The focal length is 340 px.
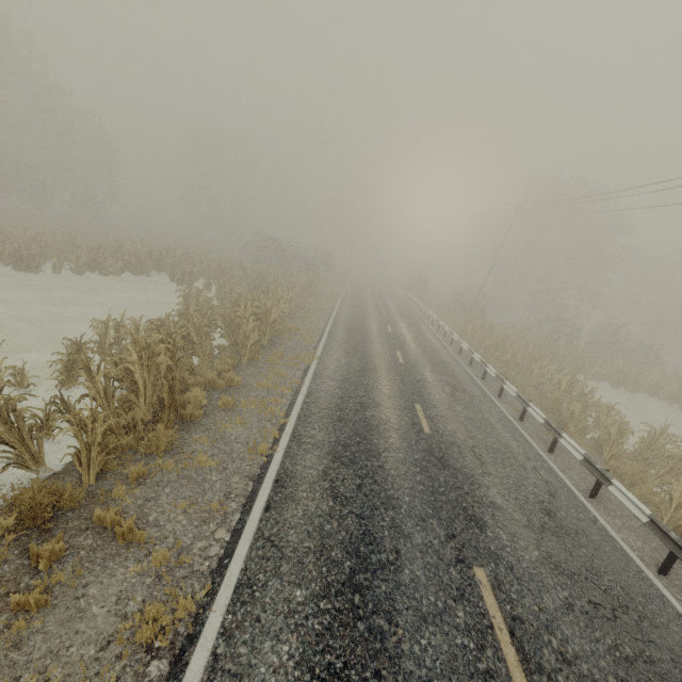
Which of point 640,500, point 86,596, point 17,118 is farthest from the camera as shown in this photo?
point 17,118

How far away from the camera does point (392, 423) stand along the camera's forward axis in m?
9.38

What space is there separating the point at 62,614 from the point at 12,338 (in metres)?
11.2

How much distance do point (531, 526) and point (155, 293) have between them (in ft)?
69.4

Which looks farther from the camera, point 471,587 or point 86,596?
point 471,587

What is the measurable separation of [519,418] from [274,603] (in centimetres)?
1092

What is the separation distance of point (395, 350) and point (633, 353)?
24.3 meters

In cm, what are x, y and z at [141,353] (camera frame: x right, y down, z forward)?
(-411, 25, 702)

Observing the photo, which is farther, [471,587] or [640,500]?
[640,500]

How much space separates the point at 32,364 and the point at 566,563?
14.0 meters

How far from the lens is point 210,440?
7.34 m

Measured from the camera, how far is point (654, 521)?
6.64 m

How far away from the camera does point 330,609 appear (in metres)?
4.32

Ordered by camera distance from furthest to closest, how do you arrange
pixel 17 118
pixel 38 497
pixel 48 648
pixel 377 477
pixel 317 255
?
pixel 317 255
pixel 17 118
pixel 377 477
pixel 38 497
pixel 48 648

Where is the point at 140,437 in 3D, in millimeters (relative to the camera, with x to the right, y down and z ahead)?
(-4038, 1939, 6855)

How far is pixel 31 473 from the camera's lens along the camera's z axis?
6.35 meters

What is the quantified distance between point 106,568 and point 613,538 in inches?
359

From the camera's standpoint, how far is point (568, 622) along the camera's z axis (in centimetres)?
486

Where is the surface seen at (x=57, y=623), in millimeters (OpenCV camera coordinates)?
(-3115, 3103, 3740)

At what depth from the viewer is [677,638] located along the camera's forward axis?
201 inches

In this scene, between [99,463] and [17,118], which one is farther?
[17,118]
